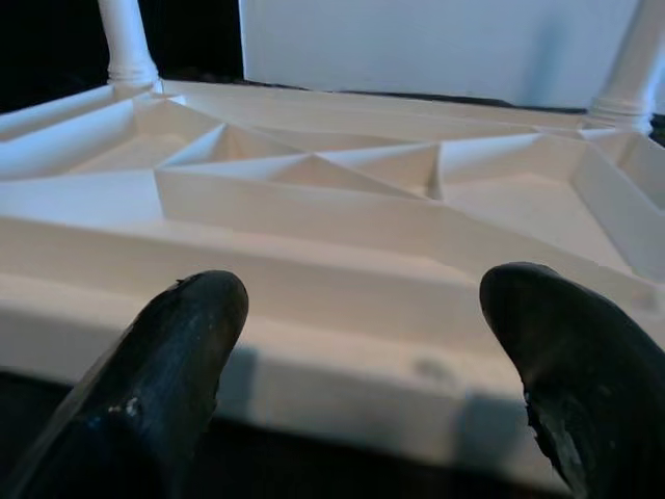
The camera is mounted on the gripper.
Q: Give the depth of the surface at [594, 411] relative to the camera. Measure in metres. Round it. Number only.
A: 0.06
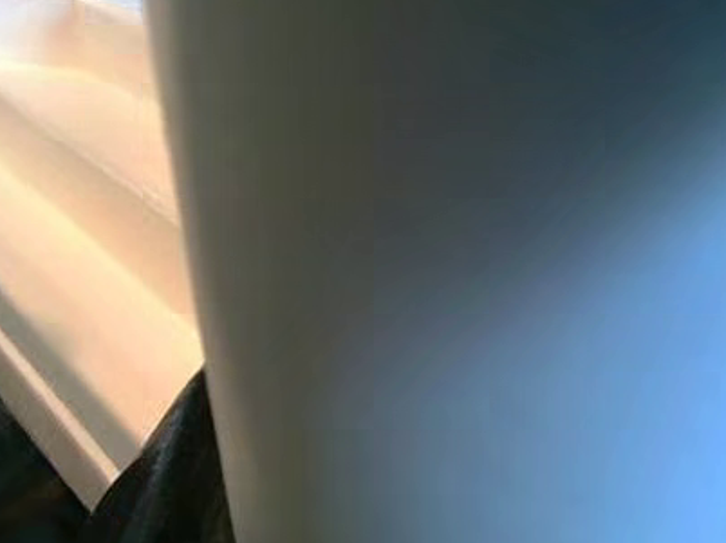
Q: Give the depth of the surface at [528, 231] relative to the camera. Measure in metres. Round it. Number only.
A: 0.05
